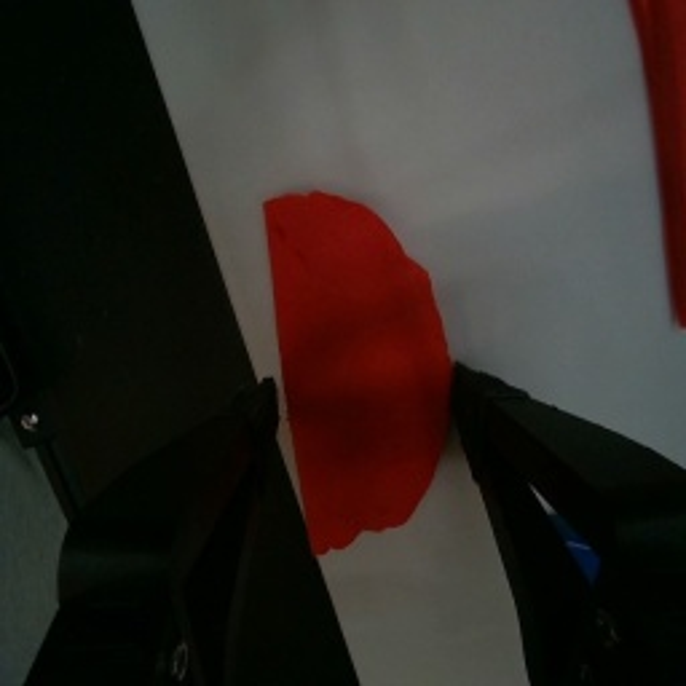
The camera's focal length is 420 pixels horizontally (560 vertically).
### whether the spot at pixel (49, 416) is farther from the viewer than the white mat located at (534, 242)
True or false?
true

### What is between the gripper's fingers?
A red, roughly half-round piece is between the gripper's fingers.

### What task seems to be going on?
The gripper seems to be grasping or placing a flat cutout on a pale surface.

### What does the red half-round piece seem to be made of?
Paper, felt or thin fabric

